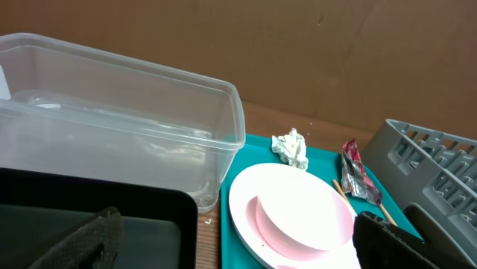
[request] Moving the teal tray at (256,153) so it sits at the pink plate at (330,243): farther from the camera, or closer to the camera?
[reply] closer
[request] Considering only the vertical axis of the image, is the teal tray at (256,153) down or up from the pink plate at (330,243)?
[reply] up
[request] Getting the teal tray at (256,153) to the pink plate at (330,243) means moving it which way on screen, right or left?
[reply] right
